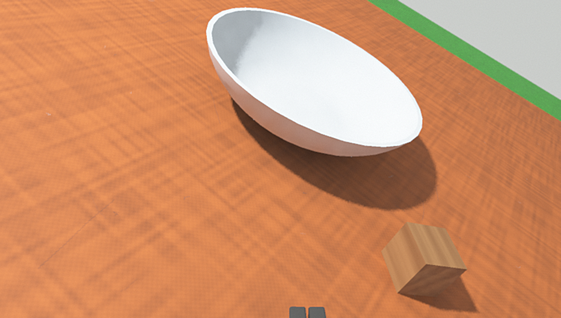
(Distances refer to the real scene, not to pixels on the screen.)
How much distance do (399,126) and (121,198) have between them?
0.184 meters

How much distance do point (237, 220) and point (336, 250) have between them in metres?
0.052

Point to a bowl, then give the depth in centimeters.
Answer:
(310,84), 32.9 centimeters

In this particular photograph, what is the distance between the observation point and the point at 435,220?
266 mm

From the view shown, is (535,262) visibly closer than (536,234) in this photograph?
Yes

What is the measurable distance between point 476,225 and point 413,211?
0.163 feet

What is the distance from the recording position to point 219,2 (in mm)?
390

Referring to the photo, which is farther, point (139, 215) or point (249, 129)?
point (249, 129)

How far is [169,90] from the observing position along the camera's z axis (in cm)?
25.8

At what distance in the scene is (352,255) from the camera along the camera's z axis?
21.5cm

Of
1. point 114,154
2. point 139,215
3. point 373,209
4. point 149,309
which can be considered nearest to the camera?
point 149,309

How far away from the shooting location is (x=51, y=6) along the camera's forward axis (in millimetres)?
276

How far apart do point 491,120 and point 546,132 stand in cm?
9.2

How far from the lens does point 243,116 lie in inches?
10.57

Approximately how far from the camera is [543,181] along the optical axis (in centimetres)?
37.4

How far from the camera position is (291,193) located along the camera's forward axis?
23.2 centimetres

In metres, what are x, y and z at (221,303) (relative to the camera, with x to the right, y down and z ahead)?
(-0.023, 0.056, 0.167)

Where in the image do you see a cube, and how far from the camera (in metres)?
[422,260], 0.196 metres

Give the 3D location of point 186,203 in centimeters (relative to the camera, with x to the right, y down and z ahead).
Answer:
(-4.3, 2.0, 19.8)
